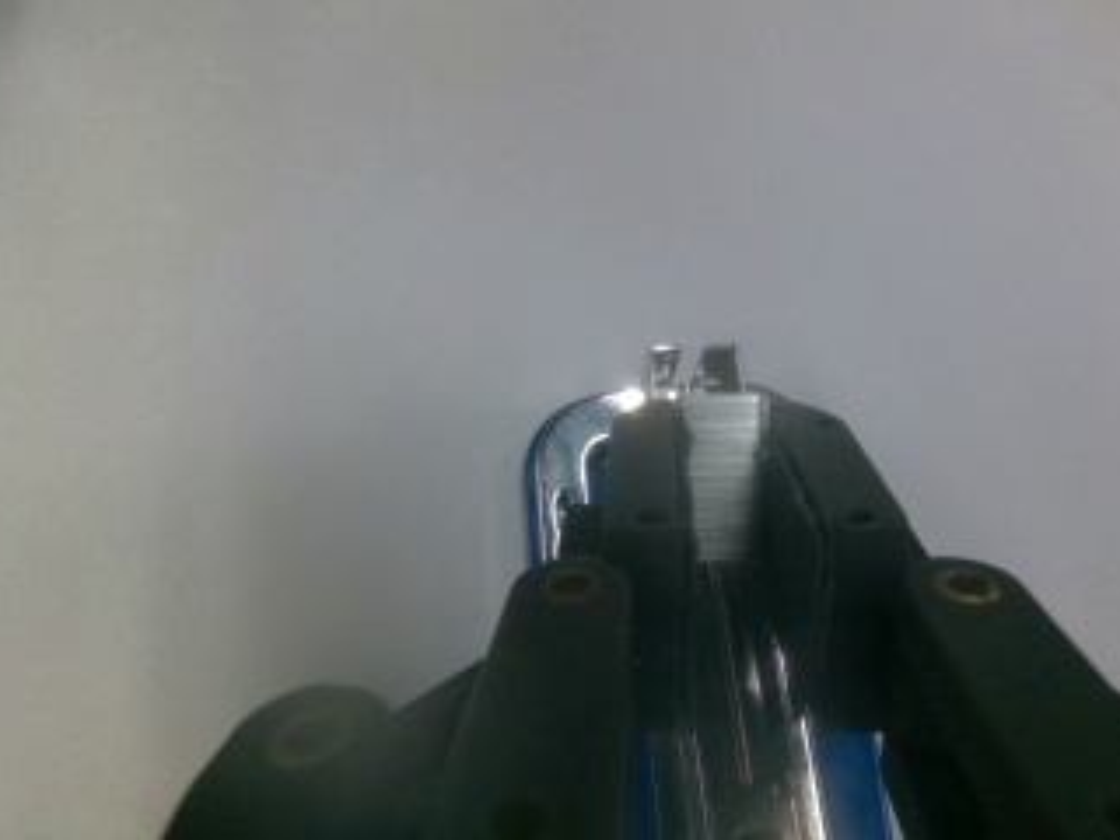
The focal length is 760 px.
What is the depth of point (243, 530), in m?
0.144
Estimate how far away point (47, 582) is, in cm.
13.7
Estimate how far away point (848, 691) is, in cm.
7.5
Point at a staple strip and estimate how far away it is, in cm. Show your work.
Location: (722, 502)
Opposite edges: (722, 393), (722, 561)
Size in the image = 561 - 393 = 168 px
Actual size ≈ 2.1 cm
Distance = focal length × actual size / size in the image = 760 × 2.1 / 168 = 9.5 cm
